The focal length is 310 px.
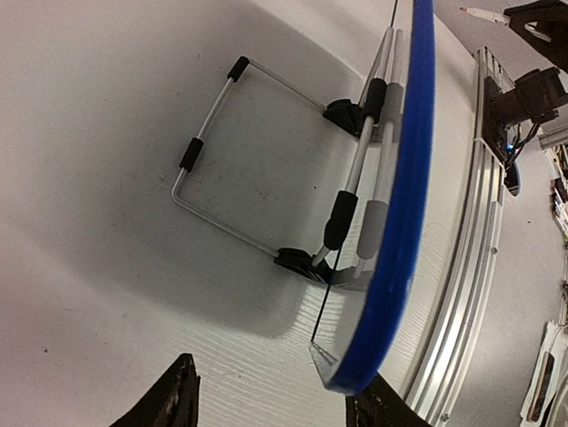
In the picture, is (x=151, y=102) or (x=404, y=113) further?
(x=151, y=102)

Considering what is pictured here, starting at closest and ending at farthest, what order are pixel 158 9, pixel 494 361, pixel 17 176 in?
pixel 17 176, pixel 158 9, pixel 494 361

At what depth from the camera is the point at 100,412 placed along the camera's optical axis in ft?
0.552

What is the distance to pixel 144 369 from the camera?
191 mm

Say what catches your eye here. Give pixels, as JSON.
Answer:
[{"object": "wire stand", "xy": [220, 160]}]

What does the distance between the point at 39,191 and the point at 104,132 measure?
0.070 meters

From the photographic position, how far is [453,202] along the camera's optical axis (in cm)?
37.2

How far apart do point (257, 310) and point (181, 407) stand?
0.543 feet

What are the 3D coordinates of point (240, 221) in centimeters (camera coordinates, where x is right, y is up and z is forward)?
(-3.5, -0.7, 24.5)

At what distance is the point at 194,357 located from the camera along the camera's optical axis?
20.9cm

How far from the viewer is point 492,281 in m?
0.373

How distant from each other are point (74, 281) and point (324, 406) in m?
0.233

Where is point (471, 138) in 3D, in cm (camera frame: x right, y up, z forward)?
(30.6, 12.0, 43.3)

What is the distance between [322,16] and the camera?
0.339 metres

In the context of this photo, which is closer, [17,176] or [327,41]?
[17,176]

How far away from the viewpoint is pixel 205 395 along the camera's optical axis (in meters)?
0.205

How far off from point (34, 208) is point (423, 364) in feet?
1.317

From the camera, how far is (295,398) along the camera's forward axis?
0.769 ft
